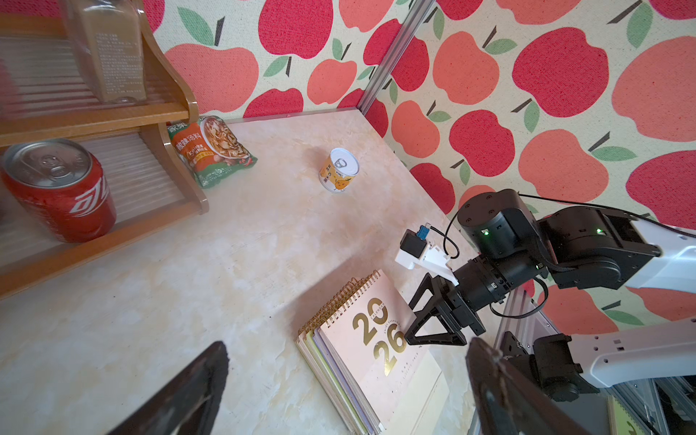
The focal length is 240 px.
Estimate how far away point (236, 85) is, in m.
0.503
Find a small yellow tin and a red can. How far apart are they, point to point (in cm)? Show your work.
Small yellow tin: pixel (339, 171), depth ≈ 51.4 cm
Red can: pixel (54, 178), depth ≈ 22.0 cm
Gap across the image ≈ 25.7 cm
Depth gap = 51.4 − 22.0 = 29.4 cm
Straight-line distance = √(gap across the image² + depth gap²) = √(25.7² + 29.4²) = 39.0 cm
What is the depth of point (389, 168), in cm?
72.7
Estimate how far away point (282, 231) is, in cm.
44.0
